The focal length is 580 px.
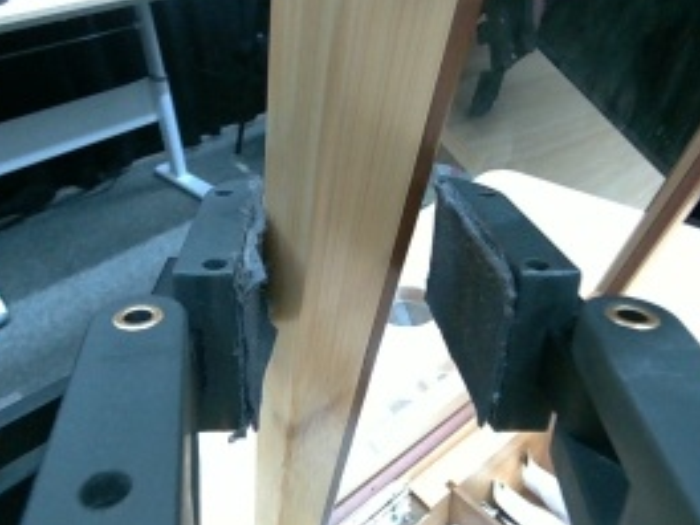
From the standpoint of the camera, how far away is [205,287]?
7.8 cm

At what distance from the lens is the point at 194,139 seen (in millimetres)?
2314

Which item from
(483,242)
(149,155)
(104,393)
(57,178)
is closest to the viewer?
(104,393)

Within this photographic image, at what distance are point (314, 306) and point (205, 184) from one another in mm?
1959

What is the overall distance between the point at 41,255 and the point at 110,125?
479mm

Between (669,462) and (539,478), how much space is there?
0.231 metres

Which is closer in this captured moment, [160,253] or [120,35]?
[160,253]

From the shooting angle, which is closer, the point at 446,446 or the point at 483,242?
the point at 483,242

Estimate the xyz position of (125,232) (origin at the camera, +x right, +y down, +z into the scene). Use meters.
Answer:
(-0.728, -0.100, 1.819)

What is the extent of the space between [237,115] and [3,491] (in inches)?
97.35

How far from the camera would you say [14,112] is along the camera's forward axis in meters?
1.755

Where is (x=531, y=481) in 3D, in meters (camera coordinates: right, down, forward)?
(0.082, 0.099, 0.270)

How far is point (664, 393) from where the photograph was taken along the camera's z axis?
6.5cm

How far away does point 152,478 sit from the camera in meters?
0.052

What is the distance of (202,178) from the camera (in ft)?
6.861

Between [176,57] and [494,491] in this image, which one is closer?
[494,491]

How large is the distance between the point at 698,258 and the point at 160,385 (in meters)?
0.514

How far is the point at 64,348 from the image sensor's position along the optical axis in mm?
1377

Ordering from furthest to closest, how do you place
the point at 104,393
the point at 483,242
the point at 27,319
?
the point at 27,319
the point at 483,242
the point at 104,393

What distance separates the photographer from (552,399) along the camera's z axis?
3.41 inches

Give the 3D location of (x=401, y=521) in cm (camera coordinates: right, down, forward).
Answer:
(1.9, 9.9, 22.7)

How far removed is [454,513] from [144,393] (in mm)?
206

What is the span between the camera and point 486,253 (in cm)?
8.8
